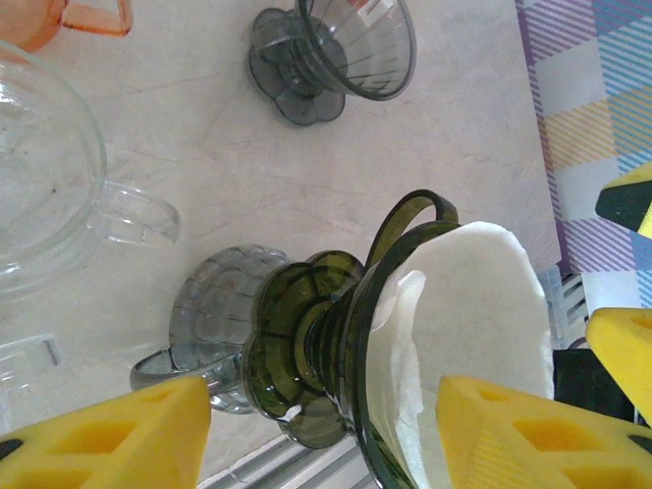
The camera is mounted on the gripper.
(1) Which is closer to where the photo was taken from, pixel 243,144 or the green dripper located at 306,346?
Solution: the green dripper located at 306,346
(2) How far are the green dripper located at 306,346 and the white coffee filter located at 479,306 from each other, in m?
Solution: 0.080 meters
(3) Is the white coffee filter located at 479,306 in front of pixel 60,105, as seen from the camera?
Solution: yes
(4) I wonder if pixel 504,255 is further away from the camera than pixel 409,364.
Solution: yes
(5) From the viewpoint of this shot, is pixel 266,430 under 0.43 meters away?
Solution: yes
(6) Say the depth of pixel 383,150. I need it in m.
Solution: 0.386 meters
